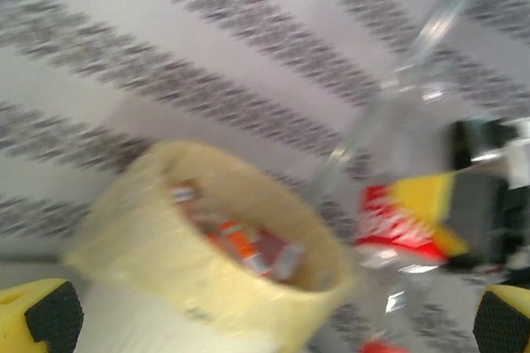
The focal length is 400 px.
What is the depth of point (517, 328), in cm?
8.0
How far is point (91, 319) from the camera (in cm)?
43.2
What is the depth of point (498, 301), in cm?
8.6
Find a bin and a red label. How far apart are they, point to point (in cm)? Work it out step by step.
Bin: pixel (181, 323), depth: about 37.3 cm
Red label: pixel (388, 224), depth: about 27.6 cm
Offset across the image: about 19.7 cm
Depth offset = 37.3 - 27.6 = 9.7 cm
Straight-line distance = sqrt(offset across the image^2 + depth offset^2) = sqrt(19.7^2 + 9.7^2) = 22.0 cm
